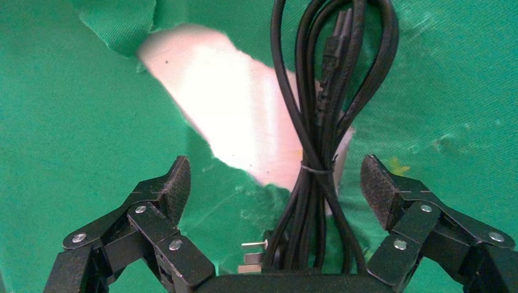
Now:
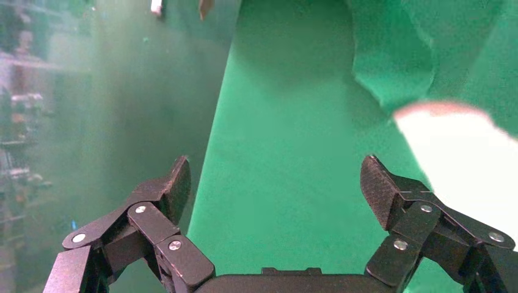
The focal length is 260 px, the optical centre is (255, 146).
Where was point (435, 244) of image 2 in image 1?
on the gripper
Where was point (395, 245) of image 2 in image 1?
on the gripper
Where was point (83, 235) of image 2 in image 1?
on the gripper
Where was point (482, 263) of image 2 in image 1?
on the gripper
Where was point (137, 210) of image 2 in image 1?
on the gripper
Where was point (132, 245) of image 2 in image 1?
on the gripper
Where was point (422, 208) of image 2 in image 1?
on the gripper
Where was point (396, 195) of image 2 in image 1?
on the gripper
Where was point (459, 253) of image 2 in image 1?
on the gripper
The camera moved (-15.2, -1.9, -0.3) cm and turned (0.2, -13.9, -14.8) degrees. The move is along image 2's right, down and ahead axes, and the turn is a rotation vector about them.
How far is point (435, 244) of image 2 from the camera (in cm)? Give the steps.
Same point in image 1: it moves with the camera, so can't triangulate
Depth ~ 10.1 cm
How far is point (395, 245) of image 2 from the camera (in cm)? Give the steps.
Same point in image 1: it moves with the camera, so can't triangulate
Depth ~ 8.5 cm
